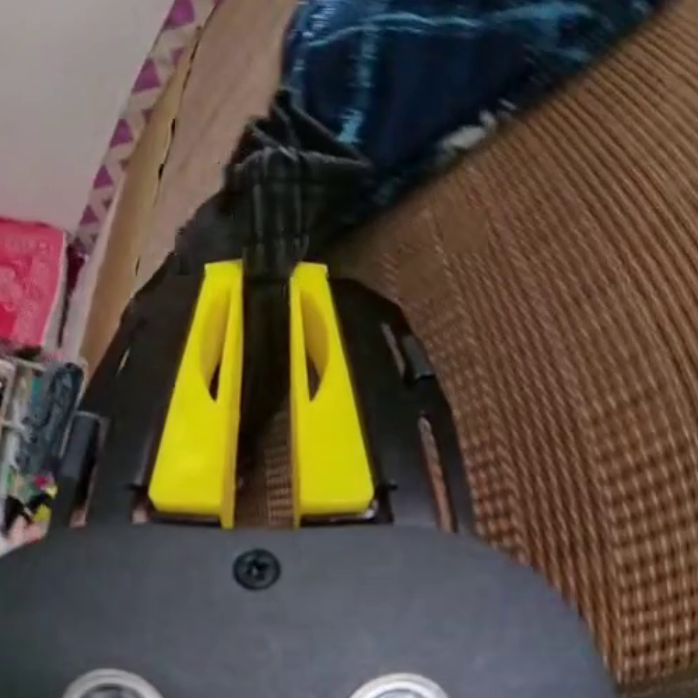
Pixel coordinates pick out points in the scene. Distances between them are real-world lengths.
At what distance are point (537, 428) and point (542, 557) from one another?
0.060 metres

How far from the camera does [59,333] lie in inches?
101.25

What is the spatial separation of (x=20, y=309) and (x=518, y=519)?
10.977ft

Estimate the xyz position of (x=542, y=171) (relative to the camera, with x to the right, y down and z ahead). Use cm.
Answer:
(10.9, -8.9, 19.0)

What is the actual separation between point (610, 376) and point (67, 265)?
3573mm

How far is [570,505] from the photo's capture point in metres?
0.161

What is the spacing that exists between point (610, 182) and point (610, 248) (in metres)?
0.033

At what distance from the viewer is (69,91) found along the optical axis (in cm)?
155.7

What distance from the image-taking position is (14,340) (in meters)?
2.268

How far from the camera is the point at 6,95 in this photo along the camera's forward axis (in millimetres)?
1422

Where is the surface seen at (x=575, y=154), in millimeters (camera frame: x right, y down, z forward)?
(124, -93, 177)

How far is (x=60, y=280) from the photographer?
2.545m

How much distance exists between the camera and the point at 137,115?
183.3 centimetres

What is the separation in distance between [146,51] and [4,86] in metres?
0.978

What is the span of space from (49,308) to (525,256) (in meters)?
3.291

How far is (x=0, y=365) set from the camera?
2412 mm

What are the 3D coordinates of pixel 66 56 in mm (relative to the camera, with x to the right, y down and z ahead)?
(-1490, -1534, 1359)

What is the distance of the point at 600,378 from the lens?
0.162 metres
